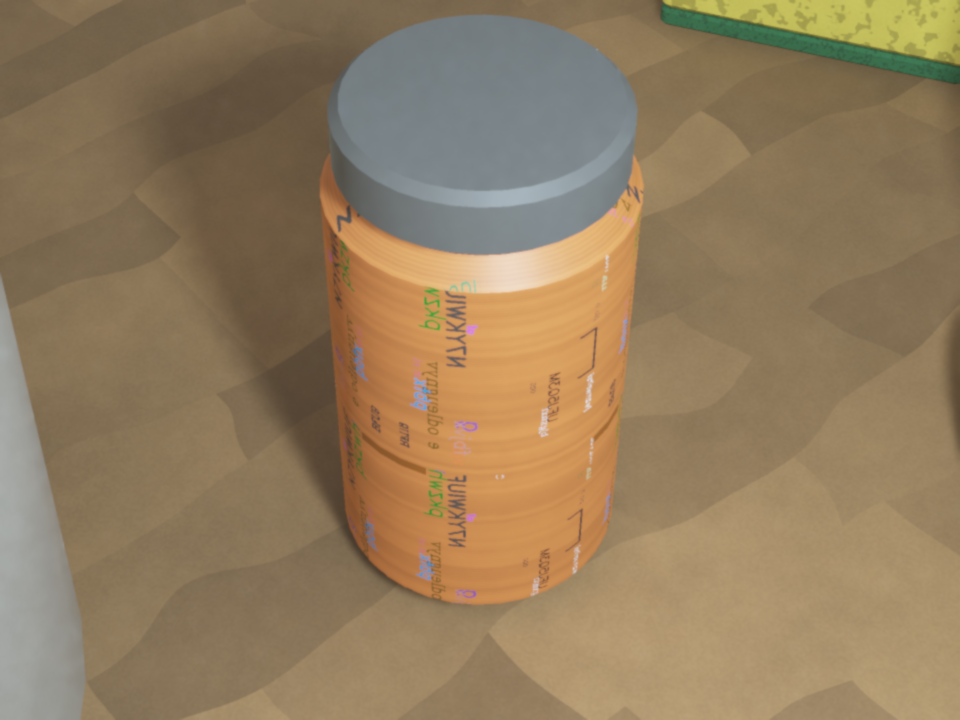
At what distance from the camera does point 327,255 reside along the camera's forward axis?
322mm

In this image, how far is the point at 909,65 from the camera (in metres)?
0.510

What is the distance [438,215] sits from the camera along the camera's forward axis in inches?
11.43

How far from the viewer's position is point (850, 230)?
0.463 m

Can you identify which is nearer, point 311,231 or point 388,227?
point 388,227

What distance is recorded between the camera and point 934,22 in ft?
1.632

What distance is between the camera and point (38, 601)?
31.2 cm

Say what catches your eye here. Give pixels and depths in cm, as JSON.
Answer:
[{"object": "jar", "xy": [480, 300], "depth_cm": 30.0}]

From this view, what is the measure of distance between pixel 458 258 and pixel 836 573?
0.136 metres

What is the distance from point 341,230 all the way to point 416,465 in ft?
0.180

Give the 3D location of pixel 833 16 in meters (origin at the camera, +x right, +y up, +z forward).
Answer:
(0.108, 0.105, 0.508)

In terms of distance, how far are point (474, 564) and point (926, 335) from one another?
0.150 m

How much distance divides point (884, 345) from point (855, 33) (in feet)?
0.406

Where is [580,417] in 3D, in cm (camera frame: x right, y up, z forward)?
(2.0, -1.2, 33.4)

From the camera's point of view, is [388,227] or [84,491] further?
[84,491]

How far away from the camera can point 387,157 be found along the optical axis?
0.964 feet

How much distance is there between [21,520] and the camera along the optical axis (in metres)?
0.298

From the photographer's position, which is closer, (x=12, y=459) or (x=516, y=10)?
(x=12, y=459)
